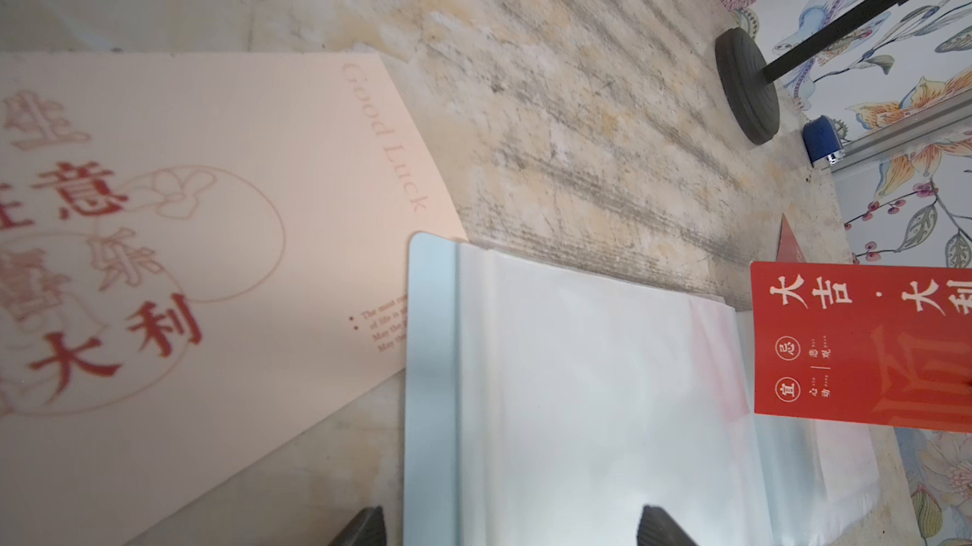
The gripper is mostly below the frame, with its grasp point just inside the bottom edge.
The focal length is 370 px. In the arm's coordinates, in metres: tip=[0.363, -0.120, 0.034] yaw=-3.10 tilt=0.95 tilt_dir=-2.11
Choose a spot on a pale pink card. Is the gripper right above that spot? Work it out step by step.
Pale pink card: pixel (216, 193)
Going straight down, the gripper lands at: (466, 515)
Gap right in the image: about -0.074 m
Gap up in the image: about 0.075 m
Image right, in the arm's axes = (cos(yaw), sin(yaw)) = (cos(-3.10), sin(-3.10)) = (-0.999, -0.042)
Image up, in the arm's axes = (-sin(yaw), cos(yaw)) = (0.042, -0.999)
Move = gap right * image right + gap up * image up = -0.074 * (-0.999, -0.042) + 0.075 * (0.042, -0.999) = (0.077, -0.072) m
New position = tip + move = (0.363, -0.120) + (0.077, -0.072) = (0.440, -0.192) m
Distance to move = sqrt(0.077^2 + (-0.072)^2) = 0.105 m
Lined up (within 0.02 m)? 0.105 >= 0.02, so no
